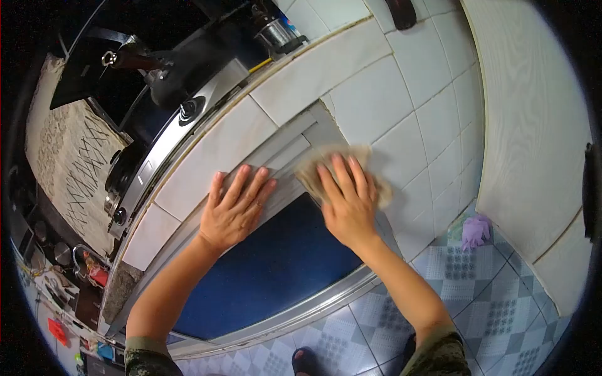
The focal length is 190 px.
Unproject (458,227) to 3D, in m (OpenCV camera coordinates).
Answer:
(0.626, 0.136, 0.590)

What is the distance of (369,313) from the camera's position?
62.1 centimetres

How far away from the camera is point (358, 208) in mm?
310

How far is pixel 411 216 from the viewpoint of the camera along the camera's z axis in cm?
48.1

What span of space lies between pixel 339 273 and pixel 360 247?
34.9cm

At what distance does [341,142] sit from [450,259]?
2.194ft

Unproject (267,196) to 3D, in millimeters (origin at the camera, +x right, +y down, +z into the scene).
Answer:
(-60, 5, 309)

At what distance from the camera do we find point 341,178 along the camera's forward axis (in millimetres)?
306

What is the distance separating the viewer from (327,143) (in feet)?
0.967

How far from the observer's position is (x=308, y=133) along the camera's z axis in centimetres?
28.0

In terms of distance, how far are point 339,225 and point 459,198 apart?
578 millimetres

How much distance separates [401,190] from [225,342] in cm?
107.8

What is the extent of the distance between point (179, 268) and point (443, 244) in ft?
2.759

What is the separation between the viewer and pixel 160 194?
0.802 feet

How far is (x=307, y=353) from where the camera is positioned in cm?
61.3

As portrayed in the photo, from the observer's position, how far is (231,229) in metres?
0.292

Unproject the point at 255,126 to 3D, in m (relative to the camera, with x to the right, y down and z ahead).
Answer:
(-0.066, -0.090, 0.244)

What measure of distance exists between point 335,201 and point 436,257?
600 mm
